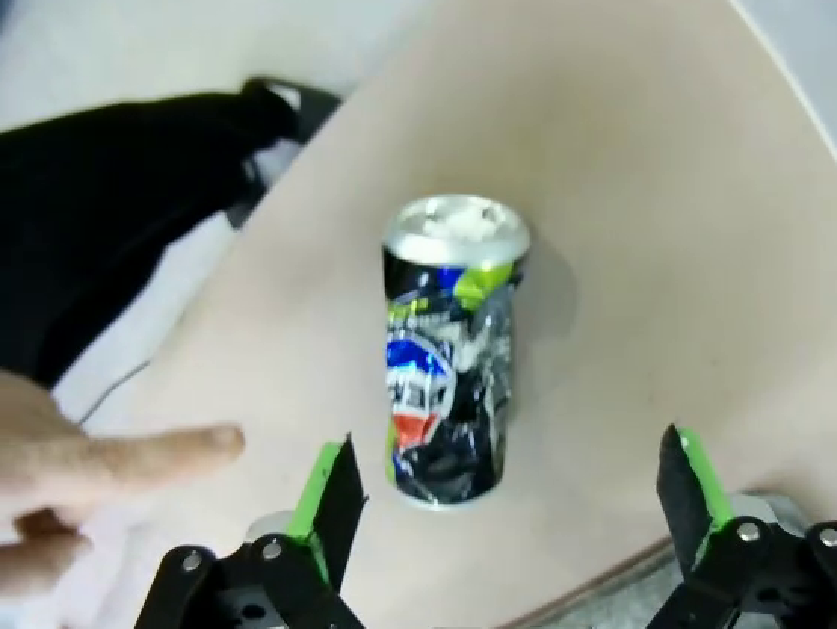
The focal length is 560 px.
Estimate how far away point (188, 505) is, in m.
0.30
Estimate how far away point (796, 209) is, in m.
0.20
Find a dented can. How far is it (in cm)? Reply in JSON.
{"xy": [450, 356], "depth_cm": 18.8}
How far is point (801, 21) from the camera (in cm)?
71.7
